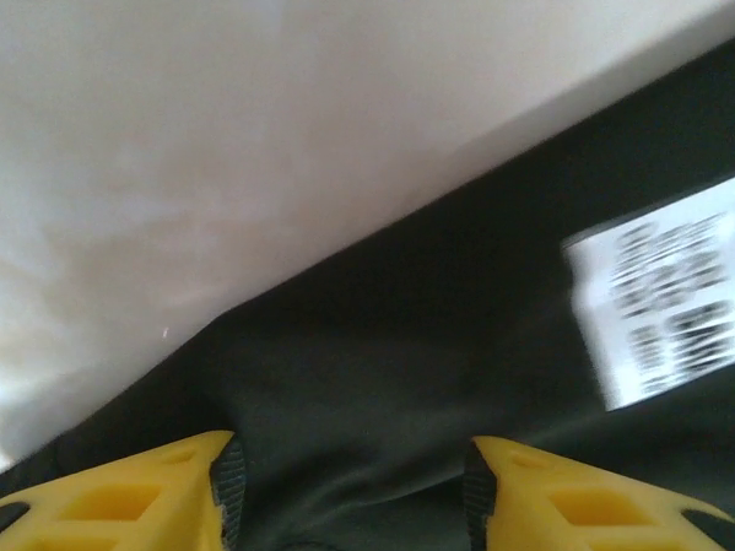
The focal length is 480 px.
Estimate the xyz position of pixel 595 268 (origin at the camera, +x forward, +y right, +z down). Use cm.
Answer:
(9.1, 4.2, -0.1)

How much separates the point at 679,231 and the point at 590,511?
51 mm

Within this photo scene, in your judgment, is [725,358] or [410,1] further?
[725,358]

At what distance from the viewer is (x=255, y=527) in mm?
112

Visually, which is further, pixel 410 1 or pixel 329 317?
pixel 329 317

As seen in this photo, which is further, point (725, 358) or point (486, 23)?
point (725, 358)

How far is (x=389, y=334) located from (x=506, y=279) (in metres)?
0.024

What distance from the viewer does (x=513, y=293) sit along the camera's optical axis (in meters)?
0.093

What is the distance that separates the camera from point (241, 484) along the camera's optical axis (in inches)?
3.65

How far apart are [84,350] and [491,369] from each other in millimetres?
82

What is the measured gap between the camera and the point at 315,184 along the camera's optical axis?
0.268 ft

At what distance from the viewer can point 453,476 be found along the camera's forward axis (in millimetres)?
114

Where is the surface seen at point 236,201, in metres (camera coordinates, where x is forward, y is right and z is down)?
(0.082, -0.022, -0.013)

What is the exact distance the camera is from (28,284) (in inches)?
3.35

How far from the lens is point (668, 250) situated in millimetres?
90

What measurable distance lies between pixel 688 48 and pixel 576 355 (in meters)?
0.057

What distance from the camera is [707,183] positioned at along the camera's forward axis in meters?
0.085

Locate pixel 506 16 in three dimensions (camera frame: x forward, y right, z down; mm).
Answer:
(73, 21, -39)

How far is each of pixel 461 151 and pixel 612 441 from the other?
78 mm

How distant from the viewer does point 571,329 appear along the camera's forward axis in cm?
9.6

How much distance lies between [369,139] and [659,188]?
2.00 inches
